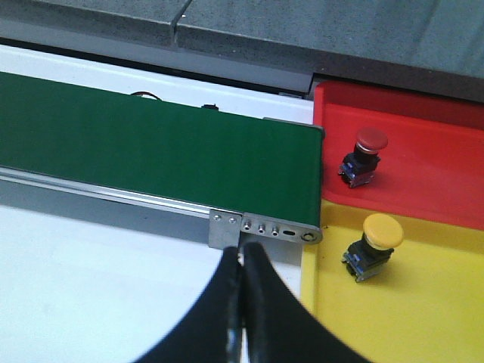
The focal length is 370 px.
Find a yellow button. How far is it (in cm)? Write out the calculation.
Location: (383, 232)
Endpoints: (364, 231), (402, 231)
Size in pixels = 402 - 364 = 38 px
Physical size ≈ 3.6 cm
Depth = focal length * physical size / size in pixels = 370 * 3.6 / 38 = 35.1 cm
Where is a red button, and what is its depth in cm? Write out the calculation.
Location: (370, 138)
Endpoints: (357, 139), (387, 139)
Size in pixels = 387 - 357 = 30 px
Physical size ≈ 3.5 cm
Depth = focal length * physical size / size in pixels = 370 * 3.5 / 30 = 43.2 cm
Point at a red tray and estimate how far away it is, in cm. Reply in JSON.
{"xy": [429, 177], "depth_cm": 51.6}
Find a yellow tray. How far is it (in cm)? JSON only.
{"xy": [417, 311], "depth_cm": 38.4}
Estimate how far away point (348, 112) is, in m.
0.602
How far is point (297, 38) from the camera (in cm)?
56.1
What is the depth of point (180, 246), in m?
0.417
